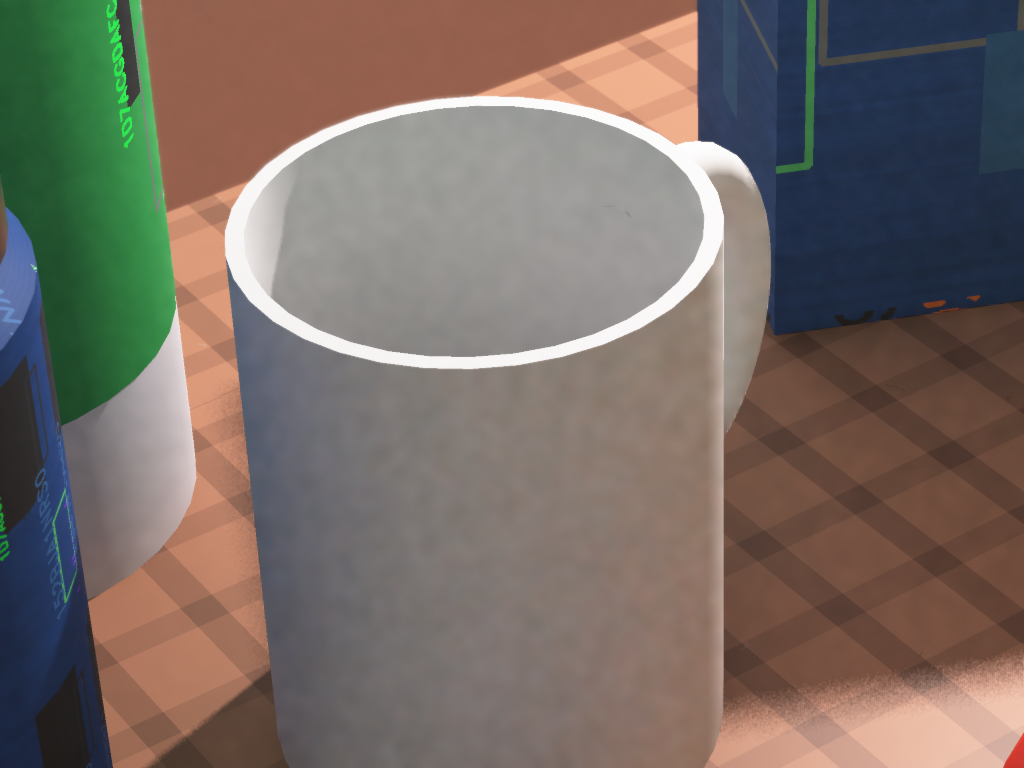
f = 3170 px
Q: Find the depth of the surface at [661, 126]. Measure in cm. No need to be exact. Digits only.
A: 71
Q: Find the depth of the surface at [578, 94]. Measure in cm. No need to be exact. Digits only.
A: 73
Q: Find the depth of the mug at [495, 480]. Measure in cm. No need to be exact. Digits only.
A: 48
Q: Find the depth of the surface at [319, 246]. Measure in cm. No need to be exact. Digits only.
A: 53
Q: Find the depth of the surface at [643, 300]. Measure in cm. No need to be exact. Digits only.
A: 54
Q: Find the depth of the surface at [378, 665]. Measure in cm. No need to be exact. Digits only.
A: 51
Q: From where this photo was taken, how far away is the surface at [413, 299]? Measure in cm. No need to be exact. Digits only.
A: 55
